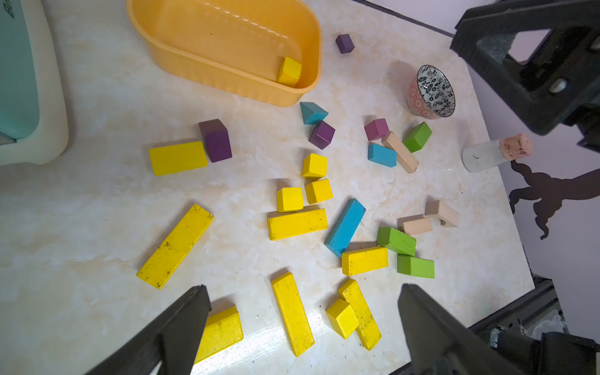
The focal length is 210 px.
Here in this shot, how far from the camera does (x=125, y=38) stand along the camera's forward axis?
28.2 cm

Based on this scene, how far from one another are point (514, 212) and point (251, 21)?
34.08 inches

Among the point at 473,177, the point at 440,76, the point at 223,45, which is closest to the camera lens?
the point at 223,45

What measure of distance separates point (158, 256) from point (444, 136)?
0.63 m

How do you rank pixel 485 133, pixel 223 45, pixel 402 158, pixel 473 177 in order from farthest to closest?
pixel 485 133 → pixel 473 177 → pixel 402 158 → pixel 223 45

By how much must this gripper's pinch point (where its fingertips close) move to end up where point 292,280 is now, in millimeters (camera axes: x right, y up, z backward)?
(-14, -80, -192)

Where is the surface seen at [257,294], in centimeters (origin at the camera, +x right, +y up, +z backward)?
(-6.0, -14.4, -28.0)

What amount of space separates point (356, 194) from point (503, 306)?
1.477 ft

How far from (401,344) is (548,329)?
0.48m

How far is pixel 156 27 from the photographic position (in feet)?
0.96

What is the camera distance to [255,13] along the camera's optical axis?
0.35m

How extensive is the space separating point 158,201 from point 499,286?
2.316 feet

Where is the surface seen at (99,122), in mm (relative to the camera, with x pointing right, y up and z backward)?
(-243, 64, -251)

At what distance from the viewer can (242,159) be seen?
31.1 cm

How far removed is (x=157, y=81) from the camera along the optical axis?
28.7 cm

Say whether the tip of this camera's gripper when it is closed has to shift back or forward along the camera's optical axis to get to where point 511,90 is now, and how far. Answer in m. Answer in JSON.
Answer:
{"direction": "forward", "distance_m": 0.038}

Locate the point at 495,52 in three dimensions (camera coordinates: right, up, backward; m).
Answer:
(0.124, 0.077, -0.134)

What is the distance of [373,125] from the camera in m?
0.40

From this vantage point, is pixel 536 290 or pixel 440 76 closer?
pixel 440 76

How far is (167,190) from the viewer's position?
26.4 centimetres

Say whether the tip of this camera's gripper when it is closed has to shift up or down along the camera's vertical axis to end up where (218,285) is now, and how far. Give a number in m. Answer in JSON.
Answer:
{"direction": "down", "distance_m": 0.075}

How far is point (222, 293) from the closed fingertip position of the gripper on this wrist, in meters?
0.21

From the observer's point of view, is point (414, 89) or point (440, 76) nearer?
point (414, 89)

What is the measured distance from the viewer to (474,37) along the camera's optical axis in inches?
5.39

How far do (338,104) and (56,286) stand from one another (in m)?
0.45

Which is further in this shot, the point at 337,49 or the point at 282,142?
the point at 337,49

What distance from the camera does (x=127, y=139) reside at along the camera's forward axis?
258 millimetres
